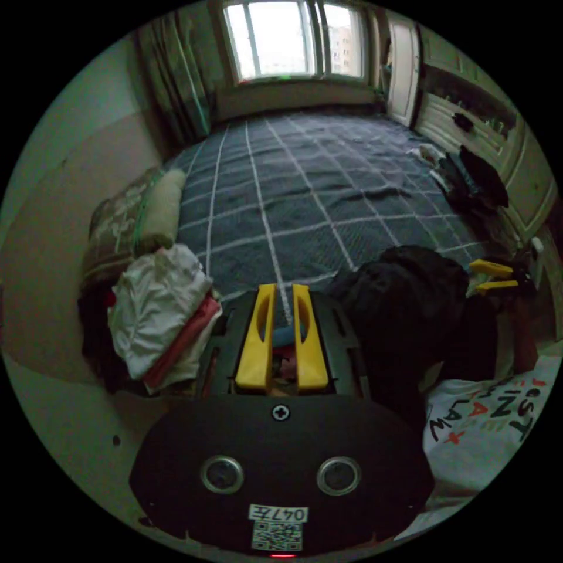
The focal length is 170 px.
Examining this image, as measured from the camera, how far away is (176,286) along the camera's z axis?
312mm

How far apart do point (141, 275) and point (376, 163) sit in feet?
3.465

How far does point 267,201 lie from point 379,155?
776 mm

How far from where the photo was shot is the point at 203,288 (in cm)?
33.4

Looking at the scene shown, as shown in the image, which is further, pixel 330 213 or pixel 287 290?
pixel 330 213

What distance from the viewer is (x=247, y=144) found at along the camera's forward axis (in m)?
0.794

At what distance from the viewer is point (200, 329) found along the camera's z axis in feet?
1.063

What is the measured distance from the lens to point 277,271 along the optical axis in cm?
40.9

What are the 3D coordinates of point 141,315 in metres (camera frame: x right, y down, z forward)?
(-0.306, 0.061, 0.276)

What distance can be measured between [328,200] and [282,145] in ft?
1.878

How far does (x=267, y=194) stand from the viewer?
54.1 centimetres

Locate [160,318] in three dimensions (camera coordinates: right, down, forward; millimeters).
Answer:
(-258, 66, 287)

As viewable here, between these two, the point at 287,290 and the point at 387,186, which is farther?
the point at 387,186

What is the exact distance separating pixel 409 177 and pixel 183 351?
1.133 metres

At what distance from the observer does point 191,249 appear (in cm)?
47.3

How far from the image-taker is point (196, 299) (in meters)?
0.318

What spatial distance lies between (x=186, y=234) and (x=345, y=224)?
1.722 feet

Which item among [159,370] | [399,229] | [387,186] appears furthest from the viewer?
[387,186]

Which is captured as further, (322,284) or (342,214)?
(342,214)

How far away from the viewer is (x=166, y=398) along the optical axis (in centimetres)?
32.0

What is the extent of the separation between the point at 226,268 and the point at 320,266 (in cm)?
24.5

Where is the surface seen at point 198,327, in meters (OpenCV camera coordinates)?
(-0.181, 0.086, 0.320)

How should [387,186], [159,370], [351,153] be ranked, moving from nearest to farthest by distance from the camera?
1. [159,370]
2. [387,186]
3. [351,153]
